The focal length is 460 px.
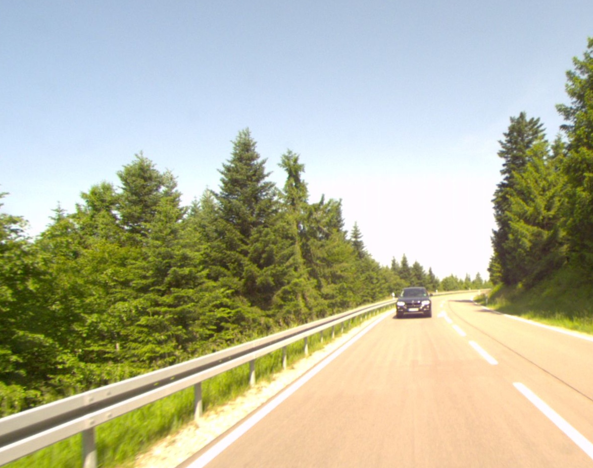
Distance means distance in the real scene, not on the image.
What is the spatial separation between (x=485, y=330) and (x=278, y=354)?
399 inches

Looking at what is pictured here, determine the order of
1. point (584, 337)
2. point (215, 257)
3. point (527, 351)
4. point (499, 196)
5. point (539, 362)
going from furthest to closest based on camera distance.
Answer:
point (499, 196) > point (215, 257) > point (584, 337) > point (527, 351) > point (539, 362)

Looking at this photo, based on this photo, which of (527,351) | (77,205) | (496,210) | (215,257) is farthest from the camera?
(496,210)

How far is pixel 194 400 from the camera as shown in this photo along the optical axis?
6.83 m

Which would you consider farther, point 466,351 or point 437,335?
point 437,335

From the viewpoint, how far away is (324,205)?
37984 mm

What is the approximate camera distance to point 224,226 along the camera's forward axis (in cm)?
2939

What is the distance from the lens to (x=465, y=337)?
45.8 ft

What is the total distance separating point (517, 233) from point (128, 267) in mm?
26141

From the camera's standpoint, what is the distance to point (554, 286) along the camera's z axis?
29.2 m

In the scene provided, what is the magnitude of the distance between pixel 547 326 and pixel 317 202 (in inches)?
931

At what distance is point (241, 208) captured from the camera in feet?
96.2

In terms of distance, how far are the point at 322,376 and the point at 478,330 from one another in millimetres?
9377

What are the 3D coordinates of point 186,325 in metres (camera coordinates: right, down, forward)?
(-4.62, 4.11, 21.90)

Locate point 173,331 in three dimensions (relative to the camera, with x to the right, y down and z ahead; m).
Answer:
(-4.48, 3.80, 19.01)

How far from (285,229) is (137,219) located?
1246 cm

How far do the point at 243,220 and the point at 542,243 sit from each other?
2133 cm

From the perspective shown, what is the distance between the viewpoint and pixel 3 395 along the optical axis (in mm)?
10439

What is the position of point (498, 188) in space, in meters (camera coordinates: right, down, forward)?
(20.19, -4.82, 43.63)

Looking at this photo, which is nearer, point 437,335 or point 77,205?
point 437,335

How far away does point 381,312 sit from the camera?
30867mm

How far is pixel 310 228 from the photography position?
1555 inches

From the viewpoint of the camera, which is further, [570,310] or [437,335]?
[570,310]
